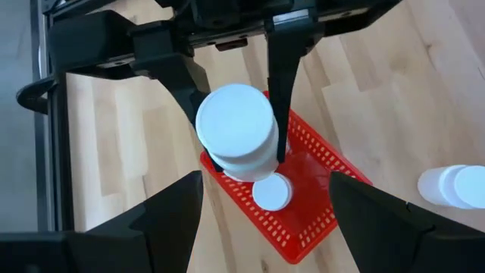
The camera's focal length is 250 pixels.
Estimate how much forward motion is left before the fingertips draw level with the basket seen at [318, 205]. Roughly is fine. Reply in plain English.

For the fingertips to be even with the basket seen at [318, 205], the arm must advance 15cm.

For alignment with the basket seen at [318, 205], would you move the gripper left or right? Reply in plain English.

In this image, the basket seen at [318, 205] sits on the gripper's right.

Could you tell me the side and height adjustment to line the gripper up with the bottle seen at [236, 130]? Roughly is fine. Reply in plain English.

Before approaching the bottle seen at [236, 130], the arm must first move 1cm left and 2cm up.

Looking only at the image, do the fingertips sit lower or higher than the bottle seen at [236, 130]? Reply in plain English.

The fingertips are lower in the image.

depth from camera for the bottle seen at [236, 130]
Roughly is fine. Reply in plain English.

The depth of the bottle seen at [236, 130] is 11cm.

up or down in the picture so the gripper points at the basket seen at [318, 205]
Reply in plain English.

Judging by the wrist camera, the tool tip reaches alignment with the basket seen at [318, 205] by moving down.

